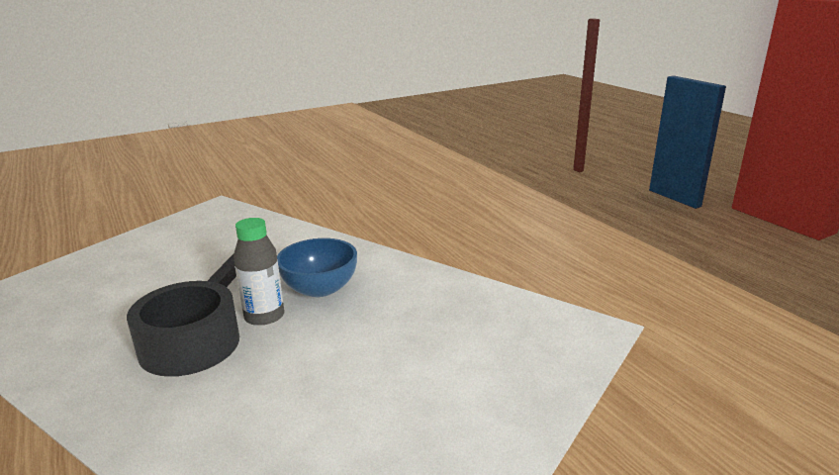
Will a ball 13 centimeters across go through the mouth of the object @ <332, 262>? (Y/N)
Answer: N.
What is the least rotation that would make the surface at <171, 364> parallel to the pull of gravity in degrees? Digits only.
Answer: 0
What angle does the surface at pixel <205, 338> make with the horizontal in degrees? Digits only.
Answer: 90
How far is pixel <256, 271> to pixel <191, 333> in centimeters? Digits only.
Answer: 9
